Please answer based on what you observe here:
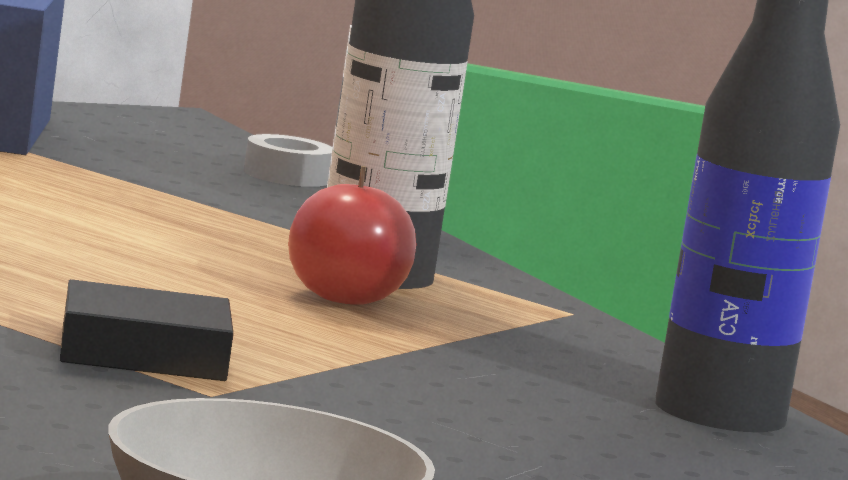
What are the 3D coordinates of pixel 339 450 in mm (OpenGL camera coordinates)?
(-31, -77, -1087)

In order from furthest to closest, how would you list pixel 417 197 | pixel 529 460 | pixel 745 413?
pixel 417 197, pixel 745 413, pixel 529 460

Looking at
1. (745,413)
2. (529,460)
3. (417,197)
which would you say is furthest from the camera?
(417,197)

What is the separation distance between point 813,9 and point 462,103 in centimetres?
149.8

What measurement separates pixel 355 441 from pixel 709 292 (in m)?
0.267

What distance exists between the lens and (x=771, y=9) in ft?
4.217

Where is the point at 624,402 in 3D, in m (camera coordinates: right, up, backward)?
(0.090, -0.073, -1.327)

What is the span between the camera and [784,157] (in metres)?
1.281

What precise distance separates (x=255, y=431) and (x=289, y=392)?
169mm

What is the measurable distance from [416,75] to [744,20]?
12.479 ft

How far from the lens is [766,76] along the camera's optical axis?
1.282 meters

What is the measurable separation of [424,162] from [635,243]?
131.6cm

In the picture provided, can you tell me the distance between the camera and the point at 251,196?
164.4cm

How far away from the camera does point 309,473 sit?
1.086m

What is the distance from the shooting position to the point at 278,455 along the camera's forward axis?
1090 millimetres

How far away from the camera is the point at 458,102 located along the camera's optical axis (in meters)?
1.475

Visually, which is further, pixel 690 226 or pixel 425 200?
pixel 425 200

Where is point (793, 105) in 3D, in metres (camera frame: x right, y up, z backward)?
(0.160, 0.058, -1.279)

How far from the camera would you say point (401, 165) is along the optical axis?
4.795 feet

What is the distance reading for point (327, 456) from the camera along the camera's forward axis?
3.567 feet

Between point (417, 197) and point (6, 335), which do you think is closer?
point (6, 335)

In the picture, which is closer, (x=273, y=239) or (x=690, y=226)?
(x=690, y=226)

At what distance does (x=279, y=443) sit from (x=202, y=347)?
172 mm
